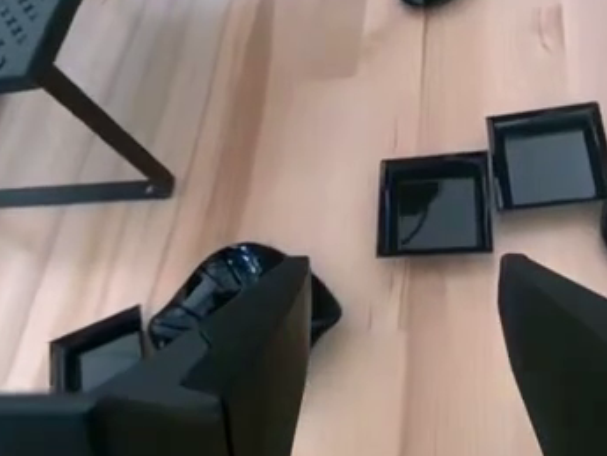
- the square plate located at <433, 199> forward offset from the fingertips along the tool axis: 21 cm
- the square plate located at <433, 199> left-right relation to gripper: Right
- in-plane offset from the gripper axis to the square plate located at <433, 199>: Right 3 cm / down 6 cm
